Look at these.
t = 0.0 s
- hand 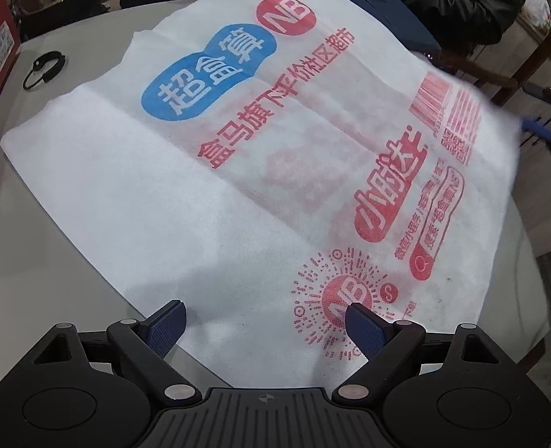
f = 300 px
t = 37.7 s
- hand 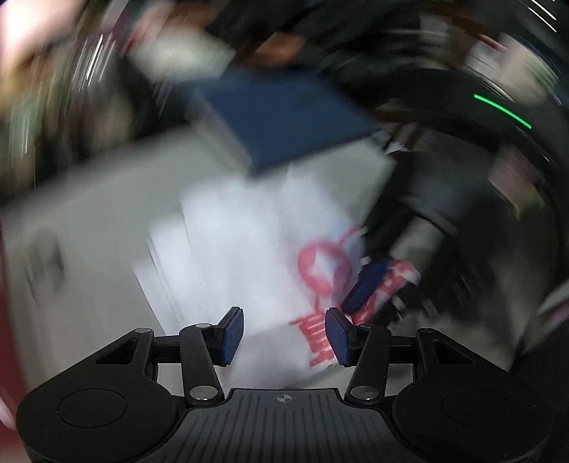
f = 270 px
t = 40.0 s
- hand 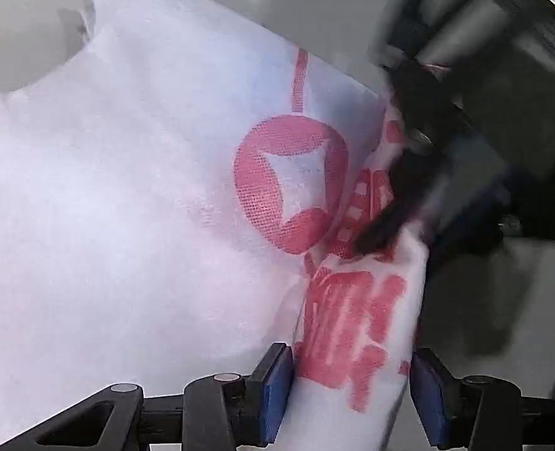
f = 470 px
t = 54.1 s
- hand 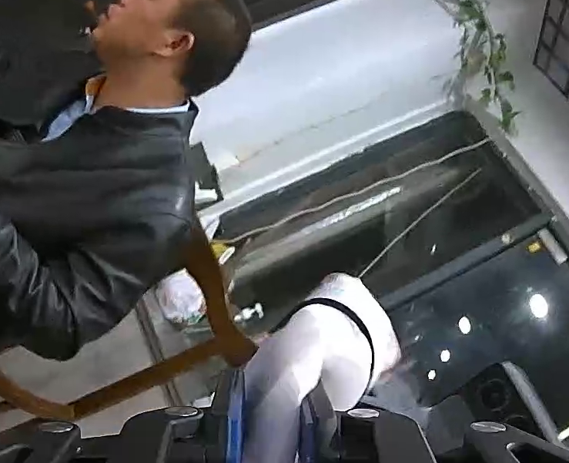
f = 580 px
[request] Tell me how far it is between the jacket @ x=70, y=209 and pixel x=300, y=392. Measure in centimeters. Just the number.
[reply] 72.4
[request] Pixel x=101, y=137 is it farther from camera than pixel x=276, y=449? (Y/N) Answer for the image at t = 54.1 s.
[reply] Y
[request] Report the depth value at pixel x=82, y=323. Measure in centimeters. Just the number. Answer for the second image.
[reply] 23.2
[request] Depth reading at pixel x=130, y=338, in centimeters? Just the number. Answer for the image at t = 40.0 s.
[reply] 15.4
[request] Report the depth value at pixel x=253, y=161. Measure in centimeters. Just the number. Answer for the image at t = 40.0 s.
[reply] 17.5
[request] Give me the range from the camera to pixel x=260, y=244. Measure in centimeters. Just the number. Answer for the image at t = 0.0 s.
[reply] 16.7
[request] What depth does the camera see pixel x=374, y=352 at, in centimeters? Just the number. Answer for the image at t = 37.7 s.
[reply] 7.9
